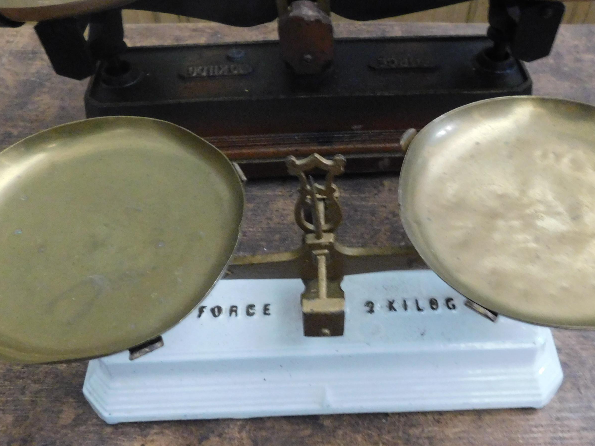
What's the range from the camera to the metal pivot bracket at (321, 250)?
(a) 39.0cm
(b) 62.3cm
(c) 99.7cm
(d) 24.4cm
a
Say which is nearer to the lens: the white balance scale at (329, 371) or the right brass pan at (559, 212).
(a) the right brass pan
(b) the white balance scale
a
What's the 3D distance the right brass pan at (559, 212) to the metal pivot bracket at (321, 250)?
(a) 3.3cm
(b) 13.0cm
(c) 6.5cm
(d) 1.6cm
b
